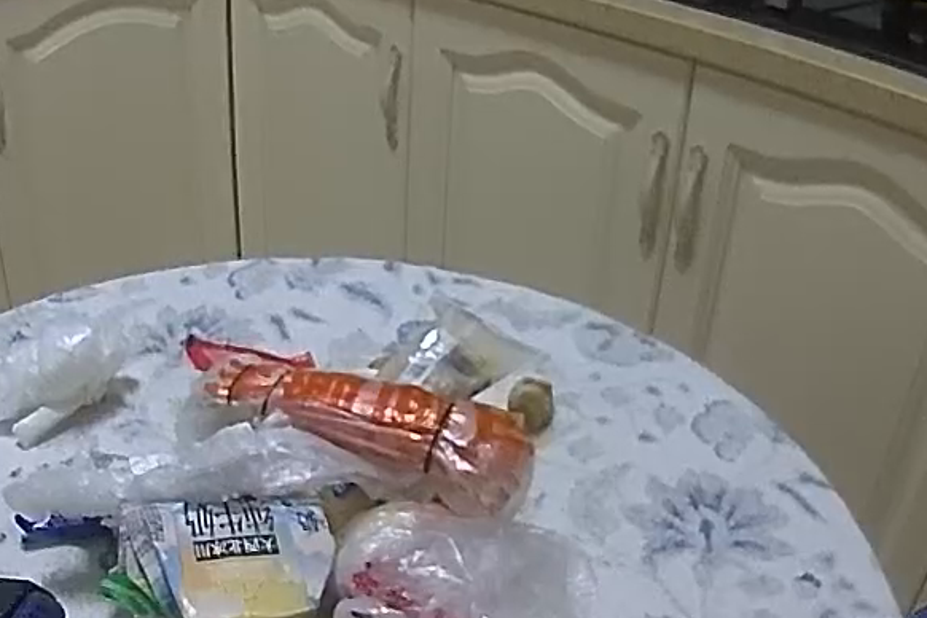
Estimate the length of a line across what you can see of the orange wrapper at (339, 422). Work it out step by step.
Real span ≈ 14.8 cm
Endpoints: (204, 386), (529, 474)
Span in pixels = √((529 - 204)² + (474 - 386)²) = 337 px
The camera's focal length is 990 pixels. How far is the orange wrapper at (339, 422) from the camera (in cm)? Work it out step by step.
Depth = focal length × real span / span in pixels = 990 × 14.8 / 337 = 43.5 cm
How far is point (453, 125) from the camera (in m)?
1.222
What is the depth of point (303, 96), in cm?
140.5
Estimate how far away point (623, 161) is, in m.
1.065
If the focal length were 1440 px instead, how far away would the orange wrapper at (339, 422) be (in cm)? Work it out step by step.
Depth = focal length × real span / span in pixels = 1440 × 14.8 / 337 = 63.2 cm
